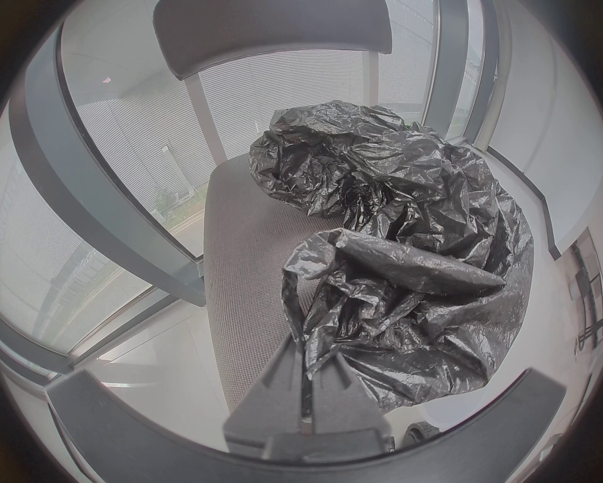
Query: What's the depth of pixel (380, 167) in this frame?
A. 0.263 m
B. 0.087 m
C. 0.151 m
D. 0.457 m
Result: B. 0.087 m
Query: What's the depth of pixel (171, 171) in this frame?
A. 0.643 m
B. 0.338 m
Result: B. 0.338 m
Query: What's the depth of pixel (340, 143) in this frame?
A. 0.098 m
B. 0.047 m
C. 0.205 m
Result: A. 0.098 m
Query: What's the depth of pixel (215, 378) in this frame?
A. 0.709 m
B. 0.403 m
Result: B. 0.403 m
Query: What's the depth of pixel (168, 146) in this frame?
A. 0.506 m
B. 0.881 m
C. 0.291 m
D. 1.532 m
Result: C. 0.291 m
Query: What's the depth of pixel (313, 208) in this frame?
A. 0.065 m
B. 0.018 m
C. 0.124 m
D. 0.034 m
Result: C. 0.124 m
